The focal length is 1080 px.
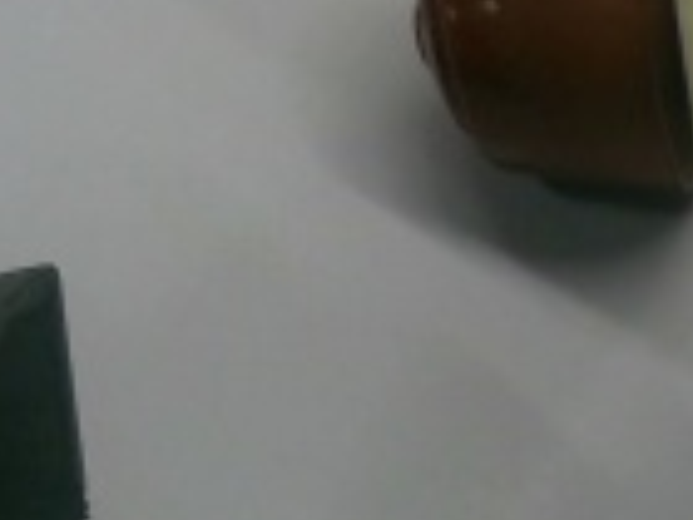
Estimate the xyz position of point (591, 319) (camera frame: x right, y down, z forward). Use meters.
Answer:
(0.032, 0.008, 0.139)

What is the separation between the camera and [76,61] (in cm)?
16.3

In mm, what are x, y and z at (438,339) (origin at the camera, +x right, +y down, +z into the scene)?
(12, 10, 140)

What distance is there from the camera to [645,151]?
11.8 cm

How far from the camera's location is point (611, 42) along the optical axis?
112mm

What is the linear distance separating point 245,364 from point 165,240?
2.1 centimetres

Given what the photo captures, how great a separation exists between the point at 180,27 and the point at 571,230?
0.066 metres

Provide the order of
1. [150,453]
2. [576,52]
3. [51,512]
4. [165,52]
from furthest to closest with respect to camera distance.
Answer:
1. [165,52]
2. [150,453]
3. [576,52]
4. [51,512]

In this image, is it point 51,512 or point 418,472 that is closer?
point 51,512

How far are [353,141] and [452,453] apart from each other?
4.7cm

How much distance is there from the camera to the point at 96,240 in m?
0.151

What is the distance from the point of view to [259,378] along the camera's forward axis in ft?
0.460

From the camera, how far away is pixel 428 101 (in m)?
0.155

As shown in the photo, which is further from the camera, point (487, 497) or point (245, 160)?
point (245, 160)

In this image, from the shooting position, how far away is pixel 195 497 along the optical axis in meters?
0.135

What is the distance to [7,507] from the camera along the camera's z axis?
0.082 metres

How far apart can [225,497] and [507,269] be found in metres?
0.046

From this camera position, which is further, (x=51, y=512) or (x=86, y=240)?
(x=86, y=240)

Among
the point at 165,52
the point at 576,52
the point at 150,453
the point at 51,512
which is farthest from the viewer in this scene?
the point at 165,52

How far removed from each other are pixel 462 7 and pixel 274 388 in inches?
2.11

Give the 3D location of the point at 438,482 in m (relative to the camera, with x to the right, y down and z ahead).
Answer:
(0.012, 0.027, 0.133)

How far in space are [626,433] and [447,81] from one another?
0.049m

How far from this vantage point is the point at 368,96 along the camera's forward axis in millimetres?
156
